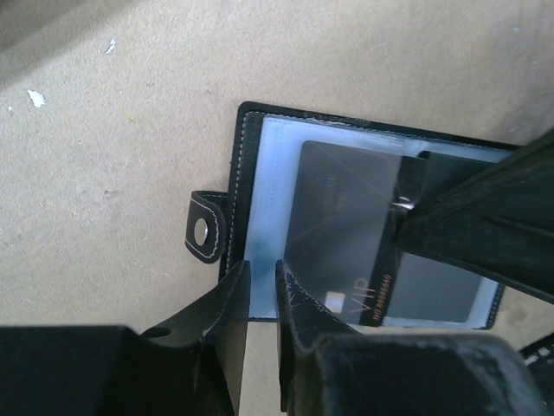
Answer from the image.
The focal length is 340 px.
The horizontal direction the card holder at column 260, row 165 must move in the image to reach the dark credit card at column 346, row 234 is right.
The dark credit card at column 346, row 234 is the target; the vertical direction the card holder at column 260, row 165 needs to travel in the image is down.
